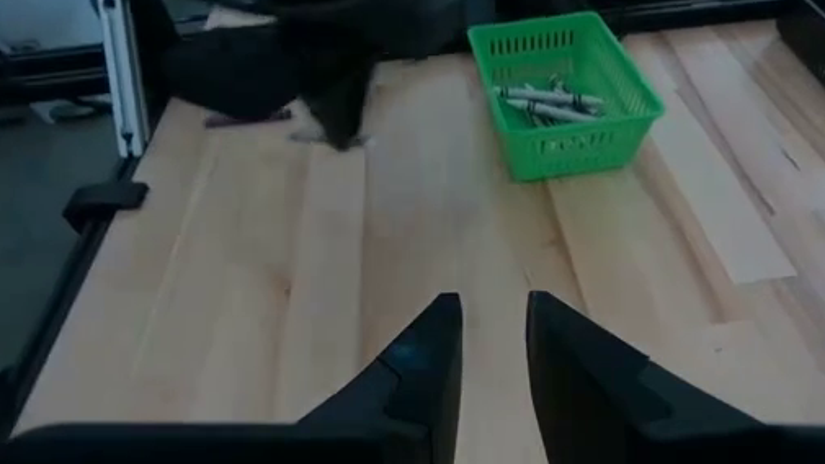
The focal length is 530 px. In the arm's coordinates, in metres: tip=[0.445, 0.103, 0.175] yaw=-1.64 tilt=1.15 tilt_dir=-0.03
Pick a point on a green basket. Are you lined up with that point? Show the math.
Green basket: pixel (566, 46)
Spot straight below the gripper: below the image
Error right in the image ≈ 0.083 m
Error up in the image ≈ 0.375 m
Image right, in the arm's axes = (cos(yaw), sin(yaw)) = (cos(-1.64), sin(-1.64)) = (-0.069, -0.998)
Image up, in the arm's axes = (-sin(yaw), cos(yaw)) = (0.998, -0.069)
Move = error right × image right + error up × image up = 0.083 × (-0.069, -0.998) + 0.375 × (0.998, -0.069) = (0.369, -0.109) m
Goal = tip + move = (0.445, 0.103) + (0.369, -0.109) = (0.814, -0.006) m
Length of the move = √(0.369² + (-0.109)²) = 0.385 m
Lined up (within 0.02 m)? 0.385 ≥ 0.02, so no
